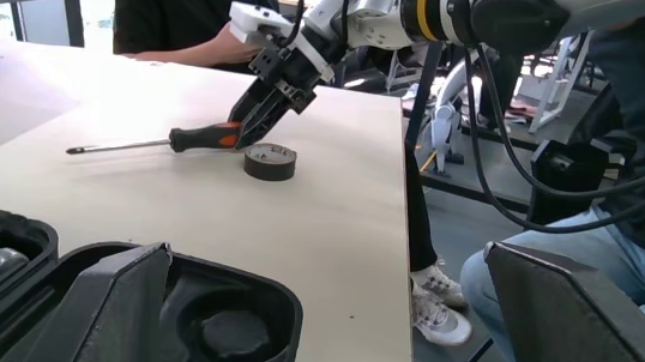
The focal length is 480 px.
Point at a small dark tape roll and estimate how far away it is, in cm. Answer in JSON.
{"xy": [269, 162], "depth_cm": 43.9}
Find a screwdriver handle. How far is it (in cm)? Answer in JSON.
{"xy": [221, 137], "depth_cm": 47.9}
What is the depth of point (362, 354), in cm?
26.5
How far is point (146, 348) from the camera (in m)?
0.09
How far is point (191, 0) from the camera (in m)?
1.09
